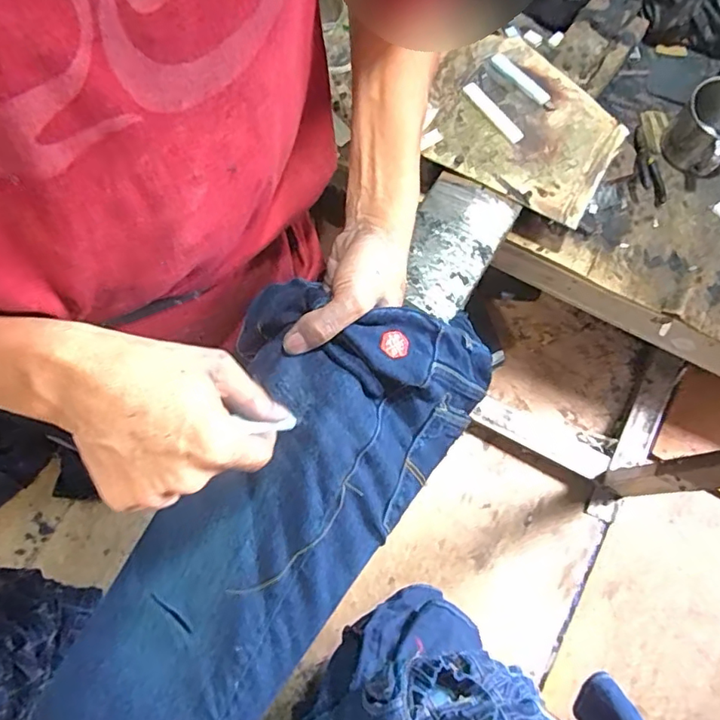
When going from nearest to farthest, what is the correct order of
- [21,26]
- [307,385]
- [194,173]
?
[21,26] → [194,173] → [307,385]

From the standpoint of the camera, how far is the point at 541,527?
52.87 inches

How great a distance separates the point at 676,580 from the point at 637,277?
101.9 cm

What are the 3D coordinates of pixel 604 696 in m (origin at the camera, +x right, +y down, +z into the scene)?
(0.451, 0.621, 1.012)

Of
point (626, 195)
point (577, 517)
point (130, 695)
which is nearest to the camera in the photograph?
point (130, 695)

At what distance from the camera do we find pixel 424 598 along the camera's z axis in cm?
105.8

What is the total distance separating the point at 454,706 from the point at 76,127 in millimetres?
791

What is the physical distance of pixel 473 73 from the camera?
62.4 centimetres

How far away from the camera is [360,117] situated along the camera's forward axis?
407 millimetres

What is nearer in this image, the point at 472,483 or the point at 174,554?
the point at 174,554

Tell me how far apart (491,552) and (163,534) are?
41.62 inches

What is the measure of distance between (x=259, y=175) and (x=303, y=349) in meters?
0.121

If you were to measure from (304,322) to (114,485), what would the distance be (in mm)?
157

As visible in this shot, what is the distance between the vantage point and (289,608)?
0.437 m

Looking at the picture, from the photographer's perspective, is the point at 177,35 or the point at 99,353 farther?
the point at 99,353

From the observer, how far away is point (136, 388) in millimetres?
295

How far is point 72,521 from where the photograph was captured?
1.412 m

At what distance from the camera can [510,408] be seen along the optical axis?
139.0cm

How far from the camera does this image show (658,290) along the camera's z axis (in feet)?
1.989

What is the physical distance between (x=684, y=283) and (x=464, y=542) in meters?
0.928

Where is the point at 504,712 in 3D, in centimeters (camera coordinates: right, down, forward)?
(17.5, 43.0, 66.8)

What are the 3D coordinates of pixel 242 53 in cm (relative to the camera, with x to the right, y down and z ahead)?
(-5.5, -14.4, 25.2)

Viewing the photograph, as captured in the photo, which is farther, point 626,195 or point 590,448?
point 590,448
